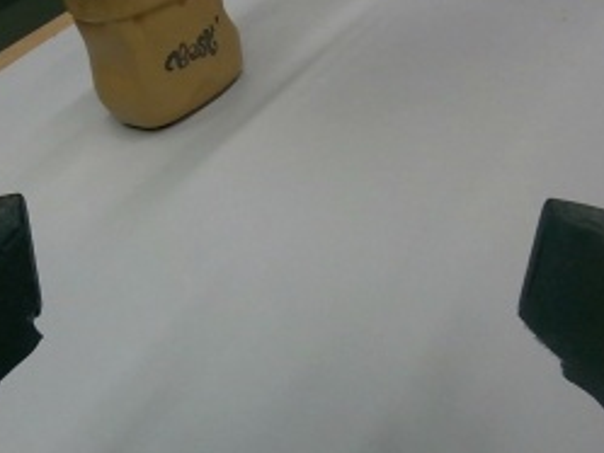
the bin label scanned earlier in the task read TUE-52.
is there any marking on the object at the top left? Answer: yes, dark cursive-style lettering
What's the 3D distance the point seen at 154,37 to point 486,311? Use a full sentence. Answer: The actual distance between the point seen at 154,37 and point 486,311 is close to 0.188 m.
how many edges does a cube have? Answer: 12
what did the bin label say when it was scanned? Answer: TUE-52
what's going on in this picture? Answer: a tan object with dark writing on it sits near the top left of a plain white surface, with dark gripper fingers at the left and right edges.
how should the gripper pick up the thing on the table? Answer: gently, from its sides
Let me know how far beyond point 486,311 point 335,257 sits along the viewing direction. Use a full sentence. Answer: Relative to the camera, point 335,257 is deeper than point 486,311 by 0.025 m.
How far away does the point seen at 154,37 sit from the point where this was shot? Use a full sentence. Answer: The distance from the camera to the point seen at 154,37 is 0.245 m.
distance camera point 466,296
Use a full sentence. Answer: Judging by eye, point 466,296 is 0.173 m from the camera.
